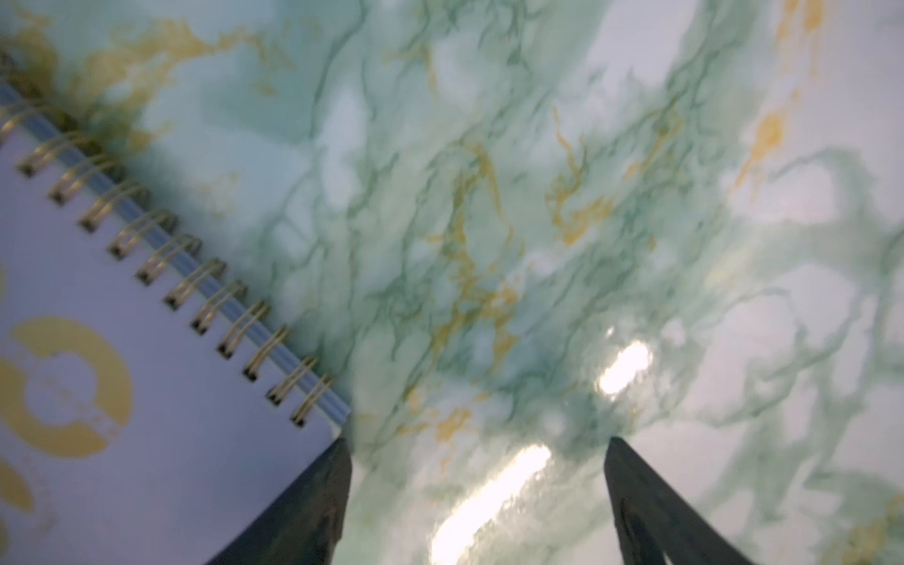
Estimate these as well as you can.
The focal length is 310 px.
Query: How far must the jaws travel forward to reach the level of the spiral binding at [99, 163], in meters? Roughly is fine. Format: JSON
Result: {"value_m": 0.03}
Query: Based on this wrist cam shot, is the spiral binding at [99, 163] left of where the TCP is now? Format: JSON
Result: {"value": true}
